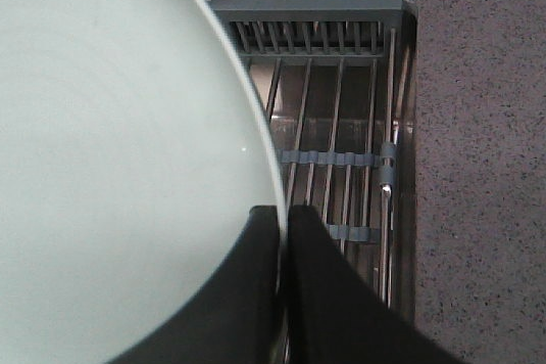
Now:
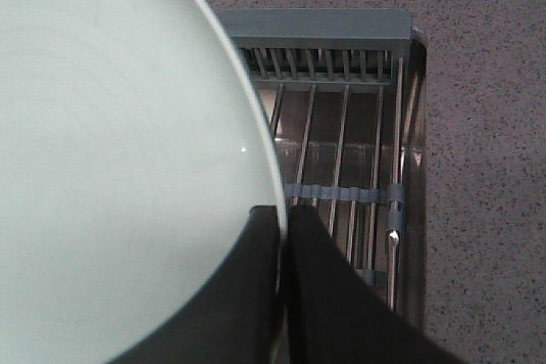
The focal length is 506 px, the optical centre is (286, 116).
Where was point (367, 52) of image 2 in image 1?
[361, 25]
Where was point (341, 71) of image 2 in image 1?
[336, 44]
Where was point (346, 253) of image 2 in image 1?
[342, 214]
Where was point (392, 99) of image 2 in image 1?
[385, 70]
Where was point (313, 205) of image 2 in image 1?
[311, 169]
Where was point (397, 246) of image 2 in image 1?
[390, 200]
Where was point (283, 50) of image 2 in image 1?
[279, 24]
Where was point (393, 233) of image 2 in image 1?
[386, 187]
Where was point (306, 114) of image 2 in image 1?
[303, 86]
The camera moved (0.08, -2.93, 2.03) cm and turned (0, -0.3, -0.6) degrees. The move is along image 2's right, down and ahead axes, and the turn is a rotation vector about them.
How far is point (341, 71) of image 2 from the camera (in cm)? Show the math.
Match in image 1: (336, 44)
Lens distortion: small
With the camera's turn undone = (336, 44) rotated by (0, 0.3, 0.6) degrees = (339, 45)
Parallax in y = 45 - 71 = -26 px
Pixels from centre = 45 - 116 = -71 px
Depth = (focal length · move down - pixels from centre · move ahead) / parallax = (506 · (-2.93) - (-71) · 2.03) / (-26) = (-1482.58 - (-144.13)) / (-26) = -1338.45 / (-26) = 51.5 cm
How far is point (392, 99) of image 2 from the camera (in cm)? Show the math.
Match in image 1: (385, 70)
Lens distortion: small
With the camera's turn undone = (385, 70) rotated by (0, 0.3, 0.6) degrees = (388, 71)
Parallax in y = 71 - 99 = -28 px
Pixels from centre = 71 - 116 = -45 px
Depth = (focal length · move down - pixels from centre · move ahead) / parallax = (506 · (-2.93) - (-45) · 2.03) / (-28) = (-1482.58 - (-91.35)) / (-28) = -1391.23 / (-28) = 49.7 cm
